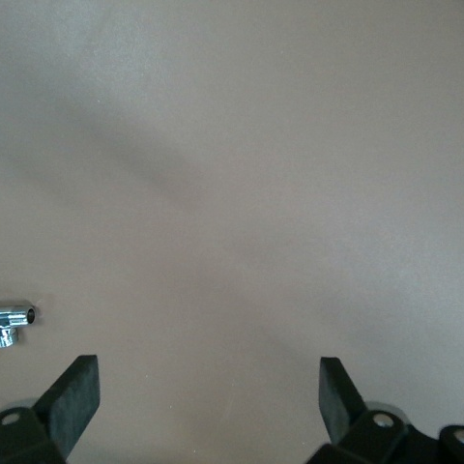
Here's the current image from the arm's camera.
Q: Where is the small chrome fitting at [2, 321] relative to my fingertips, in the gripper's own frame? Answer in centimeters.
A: left: 20.6, down: 3.4, forward: 18.2
